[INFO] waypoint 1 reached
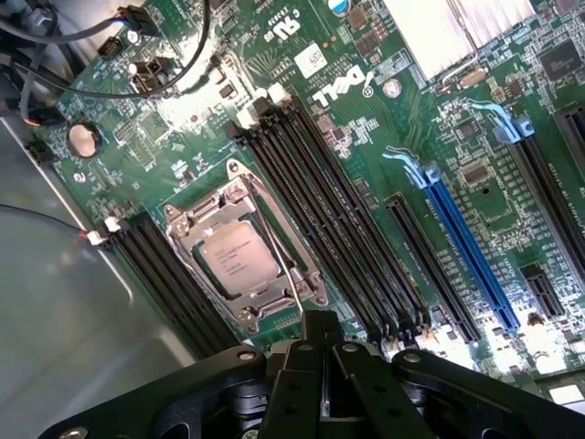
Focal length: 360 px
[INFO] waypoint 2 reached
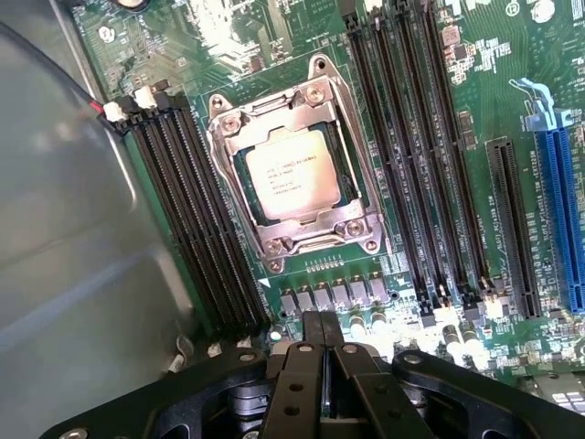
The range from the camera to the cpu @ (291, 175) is eighteen centimetres.
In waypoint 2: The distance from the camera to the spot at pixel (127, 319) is nineteen centimetres.
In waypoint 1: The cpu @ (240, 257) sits twenty-two centimetres from the camera.
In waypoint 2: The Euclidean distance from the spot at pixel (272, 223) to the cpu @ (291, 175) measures three centimetres.
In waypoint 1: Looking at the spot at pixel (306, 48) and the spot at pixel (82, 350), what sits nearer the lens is the spot at pixel (306, 48).
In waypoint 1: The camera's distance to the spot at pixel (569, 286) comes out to eighteen centimetres.
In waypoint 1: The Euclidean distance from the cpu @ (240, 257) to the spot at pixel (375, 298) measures eight centimetres.
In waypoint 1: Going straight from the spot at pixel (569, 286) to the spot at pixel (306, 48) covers eighteen centimetres.
